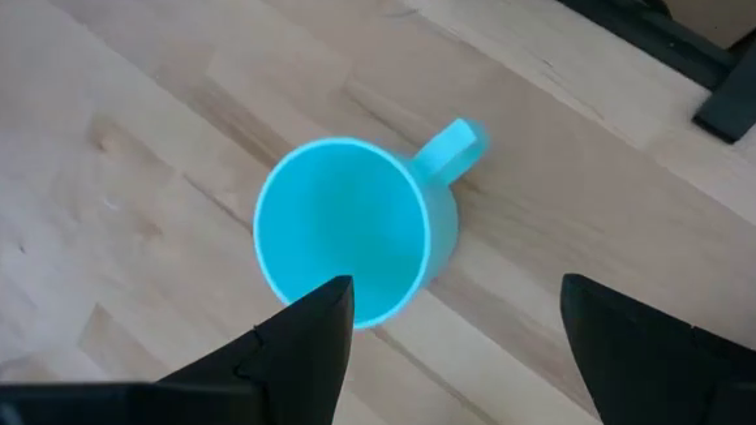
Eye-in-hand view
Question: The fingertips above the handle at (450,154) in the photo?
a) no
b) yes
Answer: a) no

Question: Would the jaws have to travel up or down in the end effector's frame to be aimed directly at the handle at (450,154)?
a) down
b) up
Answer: b) up

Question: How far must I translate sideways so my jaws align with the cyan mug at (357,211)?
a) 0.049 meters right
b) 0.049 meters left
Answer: b) 0.049 meters left

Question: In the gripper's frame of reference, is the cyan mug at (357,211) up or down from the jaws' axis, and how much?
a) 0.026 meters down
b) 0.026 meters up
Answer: a) 0.026 meters down

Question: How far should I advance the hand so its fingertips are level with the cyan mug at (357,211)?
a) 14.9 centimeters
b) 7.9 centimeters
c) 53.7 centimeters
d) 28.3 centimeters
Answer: a) 14.9 centimeters

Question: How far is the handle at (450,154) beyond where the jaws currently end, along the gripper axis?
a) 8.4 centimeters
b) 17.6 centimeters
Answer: a) 8.4 centimeters

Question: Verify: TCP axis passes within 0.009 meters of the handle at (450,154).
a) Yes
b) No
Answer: b) No

